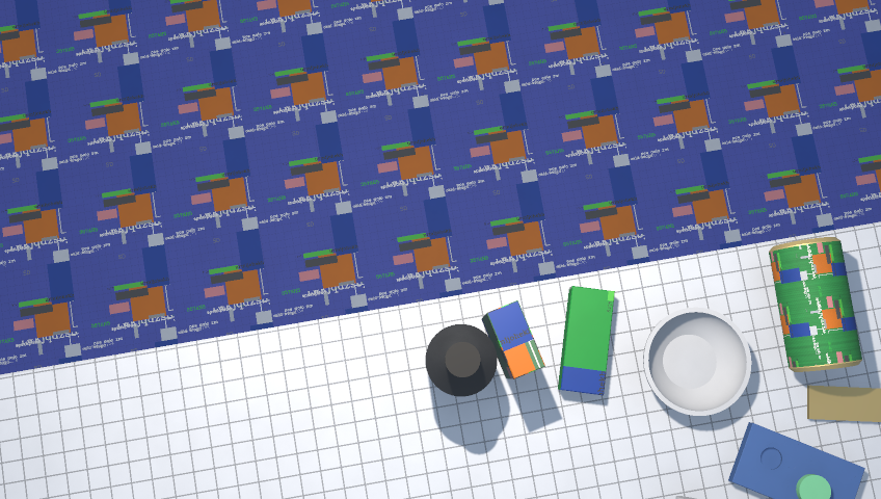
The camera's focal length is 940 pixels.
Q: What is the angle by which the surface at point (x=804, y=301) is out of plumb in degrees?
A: 53 degrees.
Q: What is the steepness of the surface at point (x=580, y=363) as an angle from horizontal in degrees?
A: 0 degrees.
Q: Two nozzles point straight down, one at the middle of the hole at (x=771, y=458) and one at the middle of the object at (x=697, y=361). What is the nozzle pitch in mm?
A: 118 mm.
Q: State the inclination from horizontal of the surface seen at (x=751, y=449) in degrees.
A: 0 degrees.
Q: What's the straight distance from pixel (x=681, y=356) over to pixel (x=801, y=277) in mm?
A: 137 mm.
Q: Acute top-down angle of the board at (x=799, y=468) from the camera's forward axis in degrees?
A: 71 degrees.
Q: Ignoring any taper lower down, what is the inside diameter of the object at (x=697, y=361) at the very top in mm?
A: 94 mm.
